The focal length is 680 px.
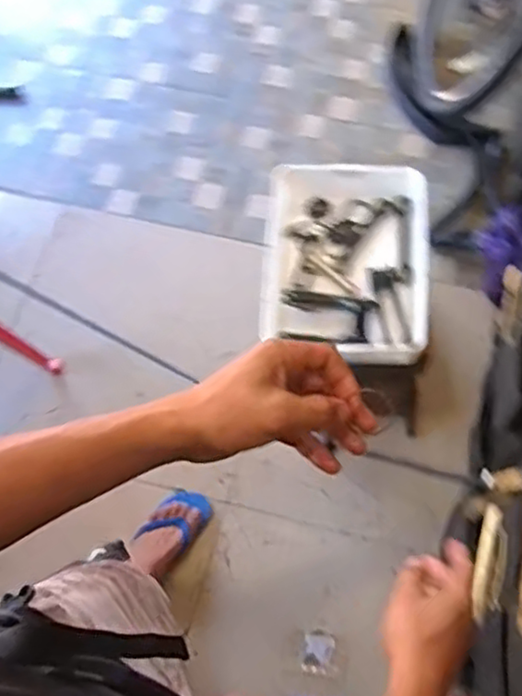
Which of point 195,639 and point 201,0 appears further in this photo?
point 201,0

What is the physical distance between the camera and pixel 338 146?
172.0cm

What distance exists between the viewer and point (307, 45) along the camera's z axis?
1.91 metres

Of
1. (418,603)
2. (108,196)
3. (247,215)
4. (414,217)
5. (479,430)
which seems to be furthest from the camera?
(108,196)

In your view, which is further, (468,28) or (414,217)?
(468,28)

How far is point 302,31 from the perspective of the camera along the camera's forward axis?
1.90m

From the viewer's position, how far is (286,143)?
172.1cm

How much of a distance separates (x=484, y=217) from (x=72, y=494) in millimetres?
1304

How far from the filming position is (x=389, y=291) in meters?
1.11

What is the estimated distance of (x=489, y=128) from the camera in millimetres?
1543

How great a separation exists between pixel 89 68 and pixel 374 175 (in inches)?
42.38

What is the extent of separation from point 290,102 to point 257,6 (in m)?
0.33

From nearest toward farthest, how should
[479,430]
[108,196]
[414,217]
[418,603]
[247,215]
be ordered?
1. [418,603]
2. [414,217]
3. [479,430]
4. [247,215]
5. [108,196]

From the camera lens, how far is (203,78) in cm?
185.7

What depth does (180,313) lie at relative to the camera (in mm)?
1720

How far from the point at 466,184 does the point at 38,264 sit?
3.548 feet

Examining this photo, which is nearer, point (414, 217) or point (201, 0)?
point (414, 217)

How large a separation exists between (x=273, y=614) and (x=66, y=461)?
40.48 inches

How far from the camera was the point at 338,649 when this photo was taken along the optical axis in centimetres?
132.4

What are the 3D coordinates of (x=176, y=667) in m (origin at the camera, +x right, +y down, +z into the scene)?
(-0.083, 0.326, 0.726)

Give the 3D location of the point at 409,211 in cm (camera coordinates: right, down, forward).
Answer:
(26.1, -23.7, 115.2)

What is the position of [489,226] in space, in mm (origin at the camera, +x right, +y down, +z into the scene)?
(526, -280, 1503)

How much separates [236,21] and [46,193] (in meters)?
0.72
